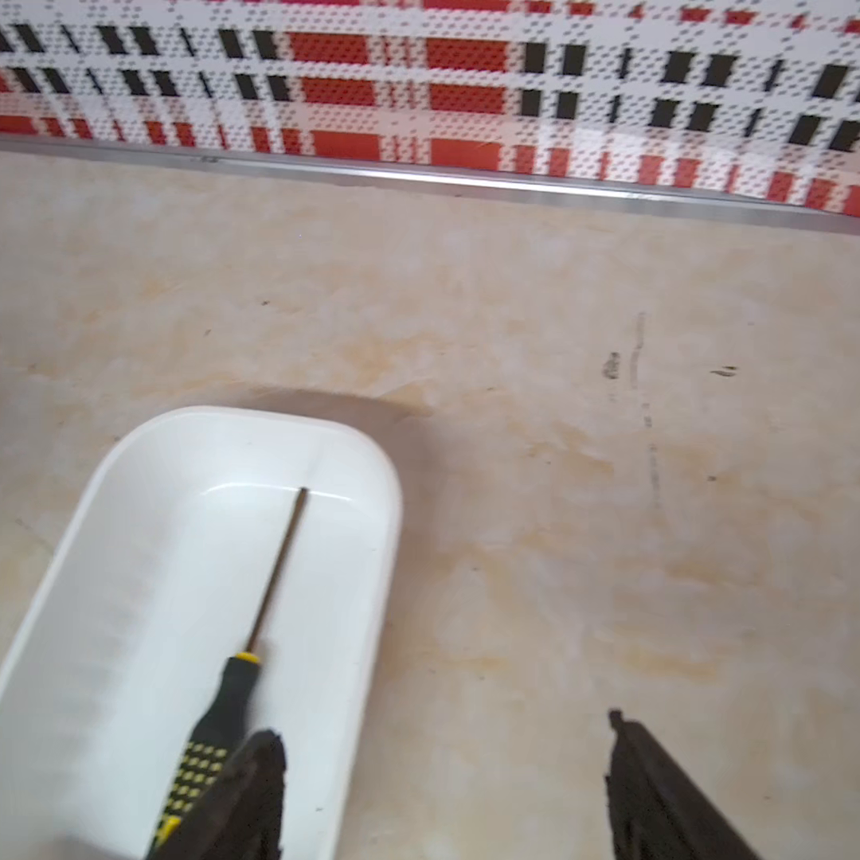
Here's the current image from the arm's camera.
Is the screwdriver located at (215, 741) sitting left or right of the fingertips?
Left
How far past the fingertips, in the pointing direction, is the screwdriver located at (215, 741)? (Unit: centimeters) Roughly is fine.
13cm
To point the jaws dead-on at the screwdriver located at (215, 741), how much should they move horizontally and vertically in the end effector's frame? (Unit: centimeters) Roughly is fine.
Left: 11cm, down: 15cm
